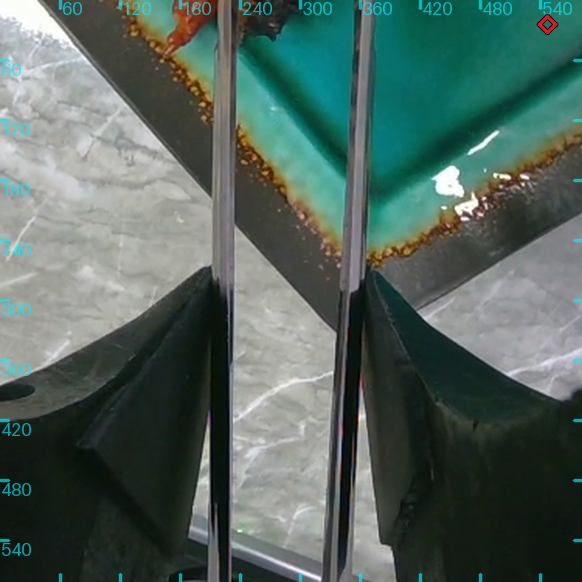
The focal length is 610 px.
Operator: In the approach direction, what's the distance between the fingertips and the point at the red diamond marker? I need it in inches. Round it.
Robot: 4 inches
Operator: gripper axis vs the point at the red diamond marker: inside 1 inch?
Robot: Nope
